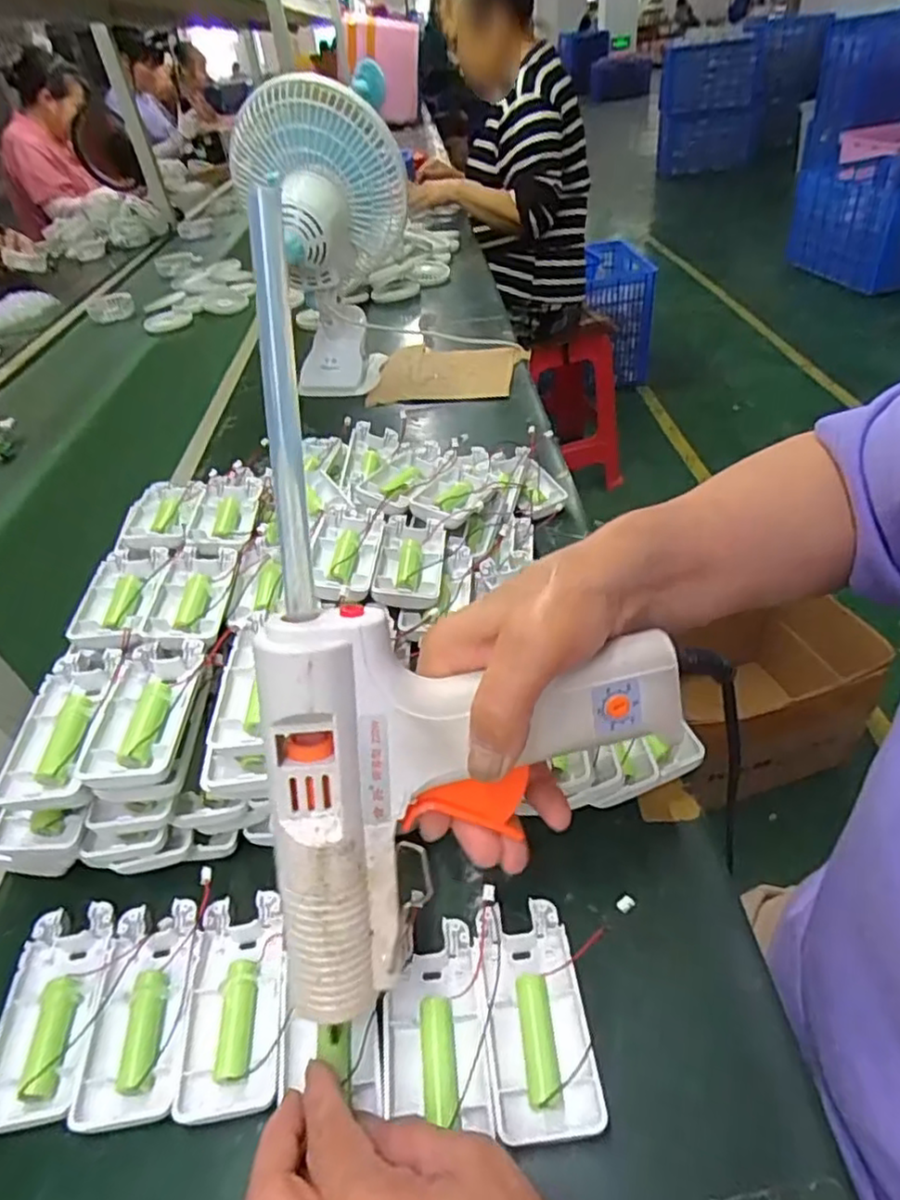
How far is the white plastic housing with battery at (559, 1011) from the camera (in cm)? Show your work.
Opposite edges: (497, 904), (540, 1145)
Actual size ≈ 11.2 cm
Apparent size = sqrt((540 - 497)^2 + (1145 - 904)^2) = 245 px
Focal length ≈ 650 px
Distance = focal length * actual size / apparent size = 650 * 11.2 / 245 = 29.7 cm
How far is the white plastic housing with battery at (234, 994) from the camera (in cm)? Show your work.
Opposite edges: (260, 891), (223, 1122)
Actual size ≈ 11.3 cm
Apparent size = sqrt((260 - 223)^2 + (1122 - 891)^2) = 234 px
Distance = focal length * actual size / apparent size = 650 * 11.3 / 234 = 31.4 cm
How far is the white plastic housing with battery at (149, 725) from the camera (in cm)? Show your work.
Opposite edges: (169, 639), (119, 788)
Actual size ≈ 8.4 cm
Apparent size = sqrt((169 - 119)^2 + (788 - 639)^2) = 157 px
Distance = focal length * actual size / apparent size = 650 * 8.4 / 157 = 34.8 cm
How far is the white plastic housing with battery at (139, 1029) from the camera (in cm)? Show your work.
Opposite edges: (176, 900), (114, 1131)
Actual size ≈ 11.6 cm
Apparent size = sqrt((176 - 114)^2 + (1131 - 900)^2) = 239 px
Distance = focal length * actual size / apparent size = 650 * 11.6 / 239 = 31.5 cm
